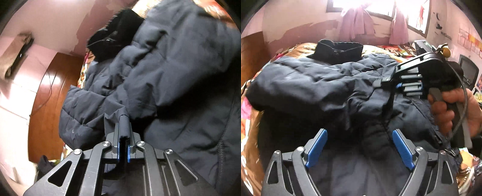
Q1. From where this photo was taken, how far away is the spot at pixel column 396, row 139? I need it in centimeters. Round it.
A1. 10cm

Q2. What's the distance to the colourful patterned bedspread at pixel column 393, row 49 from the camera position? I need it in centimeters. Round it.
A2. 100cm

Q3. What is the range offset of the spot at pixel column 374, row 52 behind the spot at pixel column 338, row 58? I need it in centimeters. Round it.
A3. 13cm

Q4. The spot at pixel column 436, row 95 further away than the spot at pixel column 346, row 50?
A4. Nope

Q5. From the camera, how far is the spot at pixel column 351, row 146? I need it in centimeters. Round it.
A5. 16cm

